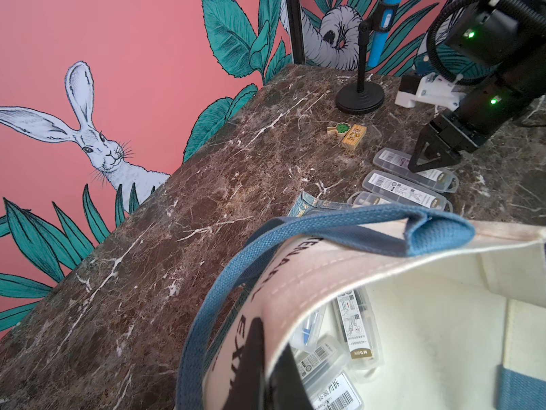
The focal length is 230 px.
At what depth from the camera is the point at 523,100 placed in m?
0.261

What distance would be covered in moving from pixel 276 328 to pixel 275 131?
57.2 cm

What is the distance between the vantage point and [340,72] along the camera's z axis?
2.275 feet

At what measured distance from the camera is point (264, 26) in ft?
2.205

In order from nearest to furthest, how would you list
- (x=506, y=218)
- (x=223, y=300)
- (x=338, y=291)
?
(x=338, y=291) → (x=223, y=300) → (x=506, y=218)

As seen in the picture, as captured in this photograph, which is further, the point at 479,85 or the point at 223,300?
the point at 479,85

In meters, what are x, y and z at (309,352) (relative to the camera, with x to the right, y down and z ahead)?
(0.044, 0.168, 0.287)

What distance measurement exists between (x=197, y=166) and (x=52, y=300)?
0.404m

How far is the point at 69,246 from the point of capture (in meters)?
0.481

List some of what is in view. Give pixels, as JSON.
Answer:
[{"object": "blue handle", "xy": [442, 232]}]

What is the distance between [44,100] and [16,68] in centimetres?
4.9

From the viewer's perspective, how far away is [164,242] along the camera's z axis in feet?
1.594

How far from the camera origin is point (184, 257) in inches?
17.89

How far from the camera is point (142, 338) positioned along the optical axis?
386mm

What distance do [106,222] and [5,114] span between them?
0.250m

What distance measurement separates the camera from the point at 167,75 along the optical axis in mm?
511

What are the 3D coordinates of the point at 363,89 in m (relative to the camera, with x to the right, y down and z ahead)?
(0.235, -0.282, 0.596)

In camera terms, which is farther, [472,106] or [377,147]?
[377,147]
